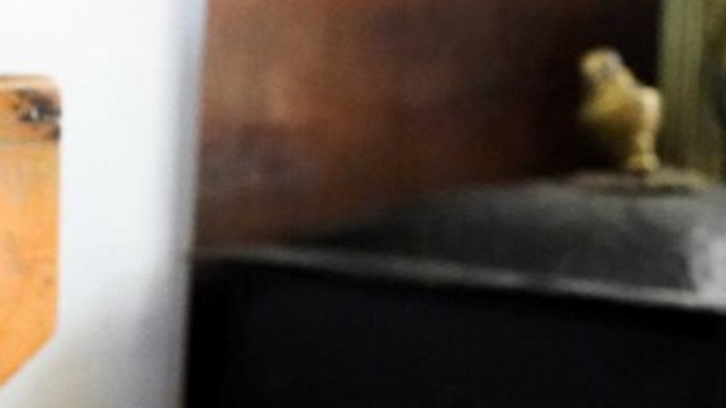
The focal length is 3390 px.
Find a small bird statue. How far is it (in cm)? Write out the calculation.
Location: (619, 113)
Endpoints: (593, 50), (644, 178)
Apparent size = sqrt((644 - 593)**2 + (178 - 50)**2) = 138 px
Real size ~ 6.5 cm
Distance from the camera = focal length * real size / apparent size = 3390 * 6.5 / 138 = 159.7 cm
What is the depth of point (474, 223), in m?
1.534
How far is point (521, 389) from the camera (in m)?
1.477
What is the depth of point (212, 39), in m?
1.591
